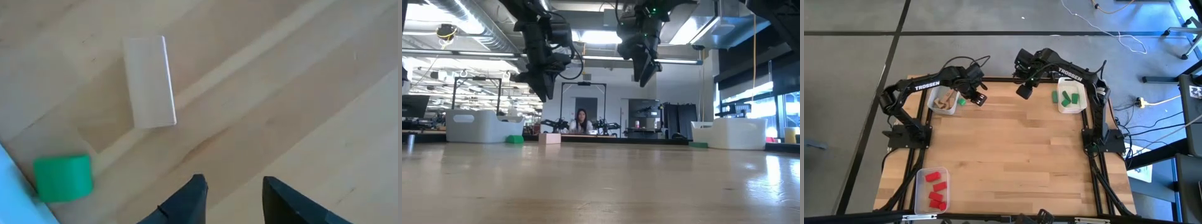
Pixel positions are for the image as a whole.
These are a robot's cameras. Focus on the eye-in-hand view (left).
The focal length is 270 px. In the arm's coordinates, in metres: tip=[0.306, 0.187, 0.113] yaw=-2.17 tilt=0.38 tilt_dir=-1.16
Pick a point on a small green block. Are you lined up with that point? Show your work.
Small green block: at (64, 177)
Going straight down, the gripper lands at: (194, 161)
Gap right in the image ≈ -0.098 m
Gap up in the image ≈ -0.009 m
Image right, in the arm's axes = (cos(yaw), sin(yaw)) = (cos(-2.17), sin(-2.17)) = (-0.564, -0.826)
Image up, in the arm's axes = (-sin(yaw), cos(yaw)) = (0.826, -0.564)
Move = gap right × image right + gap up × image up = -0.098 × (-0.564, -0.826) + (-0.009) × (0.826, -0.564) = (0.048, 0.086) m
New position = tip + move = (0.306, 0.187) + (0.048, 0.086) = (0.354, 0.273) m
Length of the move = √(0.048² + 0.086²) = 0.098 m
Lined up (within 0.02 m)? 0.098 ≥ 0.02, so no
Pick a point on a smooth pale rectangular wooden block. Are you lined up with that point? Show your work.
Smooth pale rectangular wooden block: at (149, 81)
Going straight down, the gripper lands at: (194, 161)
Gap right in the image ≈ -0.036 m
Gap up in the image ≈ 0.058 m
Image right, in the arm's axes = (cos(yaw), sin(yaw)) = (cos(-2.17), sin(-2.17)) = (-0.564, -0.826)
Image up, in the arm's axes = (-sin(yaw), cos(yaw)) = (0.826, -0.564)
Move = gap right × image right + gap up × image up = -0.036 × (-0.564, -0.826) + 0.058 × (0.826, -0.564) = (0.068, -0.003) m
New position = tip + move = (0.306, 0.187) + (0.068, -0.003) = (0.374, 0.184) m
Length of the move = √(0.068² + (-0.003)²) = 0.068 m
Lined up (within 0.02 m)? 0.068 ≥ 0.02, so no
